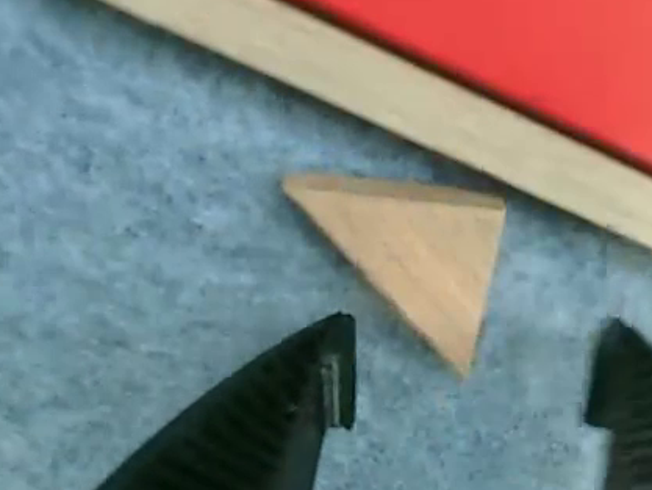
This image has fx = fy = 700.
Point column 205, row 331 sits 13.2 cm from the camera.
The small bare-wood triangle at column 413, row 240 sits 10.8 cm from the camera.
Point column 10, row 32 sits 10.7 cm from the camera.
